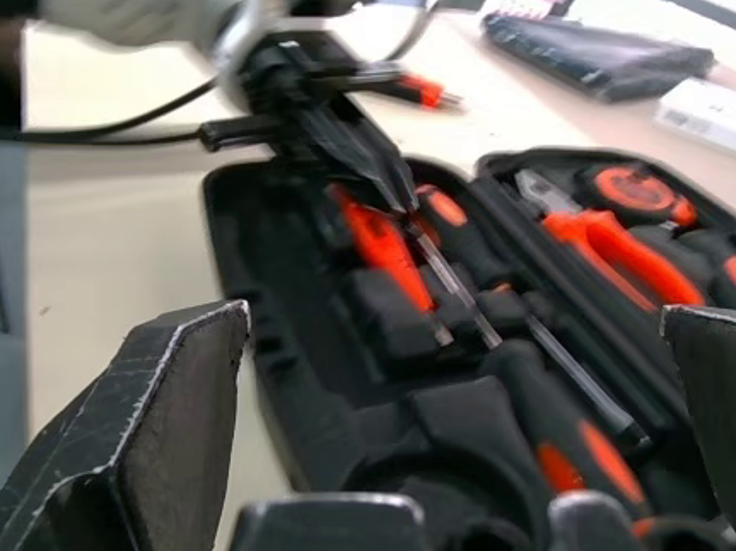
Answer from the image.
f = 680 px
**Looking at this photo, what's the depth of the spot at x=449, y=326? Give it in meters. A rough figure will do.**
0.26 meters

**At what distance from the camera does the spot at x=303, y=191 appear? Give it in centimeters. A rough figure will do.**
32 centimeters

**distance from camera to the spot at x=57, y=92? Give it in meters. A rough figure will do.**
0.42 meters

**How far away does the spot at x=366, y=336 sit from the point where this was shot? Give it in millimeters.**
263 millimeters

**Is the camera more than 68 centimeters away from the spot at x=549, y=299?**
no

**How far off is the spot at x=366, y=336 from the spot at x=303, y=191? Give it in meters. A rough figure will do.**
0.09 meters

